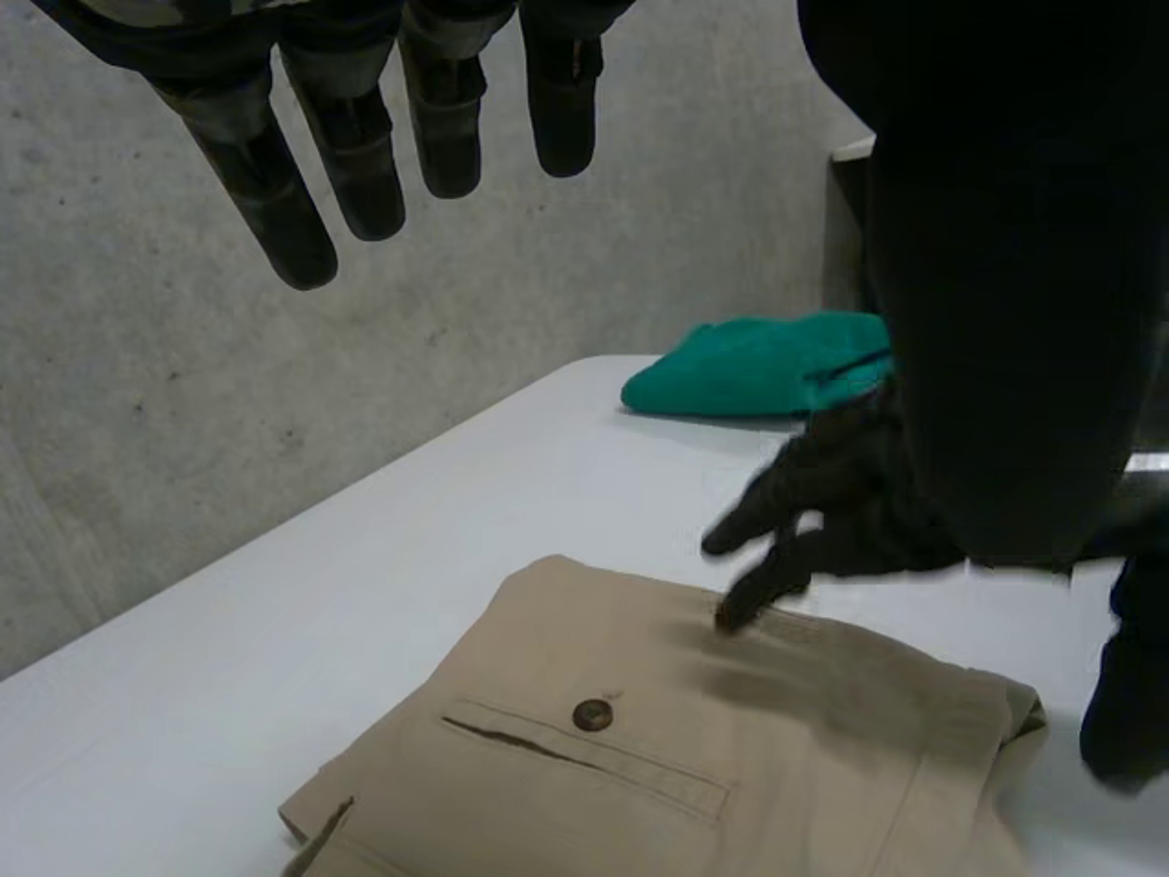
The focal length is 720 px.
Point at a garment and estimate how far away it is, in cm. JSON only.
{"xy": [594, 735], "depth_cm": 31.8}
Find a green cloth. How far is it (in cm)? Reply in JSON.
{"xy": [749, 366], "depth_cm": 62.1}
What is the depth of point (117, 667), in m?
0.510
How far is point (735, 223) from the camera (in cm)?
133.1
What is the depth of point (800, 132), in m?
1.517
